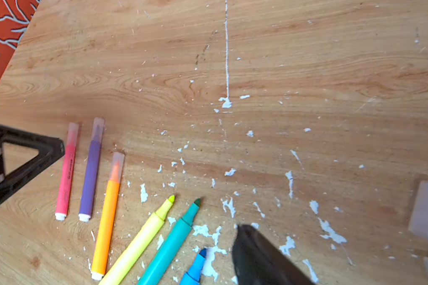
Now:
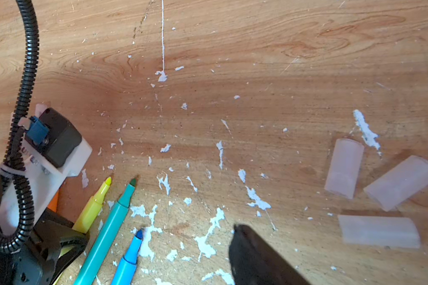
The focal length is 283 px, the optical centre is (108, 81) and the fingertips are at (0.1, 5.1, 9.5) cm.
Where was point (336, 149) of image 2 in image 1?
[420, 191]
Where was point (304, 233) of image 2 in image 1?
[385, 272]
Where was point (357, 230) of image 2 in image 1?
out of view
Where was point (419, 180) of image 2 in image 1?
out of view
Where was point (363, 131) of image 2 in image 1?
out of view
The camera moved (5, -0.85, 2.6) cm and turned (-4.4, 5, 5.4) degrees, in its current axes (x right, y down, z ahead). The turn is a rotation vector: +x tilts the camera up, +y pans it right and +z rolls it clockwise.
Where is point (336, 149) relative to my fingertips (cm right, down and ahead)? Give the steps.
In image 1: (420, 191)
Lens distortion: small
With the camera's turn undone = (420, 191) rotated by (4.4, -5, -5.4) degrees = (371, 133)
Disparity in x = 371 - 336 = 35 px
Pixels from centre = 371 - 108 = 263 px
Depth = (focal length × move right - pixels from centre × move ahead) / disparity = (283 × 5 - 263 × 2.6) / 35 = (1415 - 683.8) / 35 = 731.2 / 35 = 20.9 cm
Right of the camera ≈ 16.9 cm
Down from the camera ≈ 4.8 cm
Offset = (right, down, depth) - fingertips = (16.9, 4.8, 20.9) - (0.1, 5.1, 9.5) = (16.8, -0.3, 11.4) cm
Would closing now pinch that exact spot? no
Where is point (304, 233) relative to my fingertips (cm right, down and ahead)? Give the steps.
In image 1: (385, 272)
Lens distortion: small
With the camera's turn undone = (385, 272) rotated by (4.4, -5, -5.4) degrees = (344, 207)
Disparity in x = 344 - 304 = 40 px
Pixels from centre = 344 - 108 = 236 px
Depth = (focal length × move right - pixels from centre × move ahead) / disparity = (283 × 5 - 236 × 2.6) / 40 = (1415 - 613.6) / 40 = 801.4 / 40 = 20.0 cm
Right of the camera ≈ 13.8 cm
Down from the camera ≈ 10.1 cm
Offset = (right, down, depth) - fingertips = (13.8, 10.1, 20.0) - (0.1, 5.1, 9.5) = (13.7, 5.0, 10.5) cm
Would closing now pinch that exact spot? no
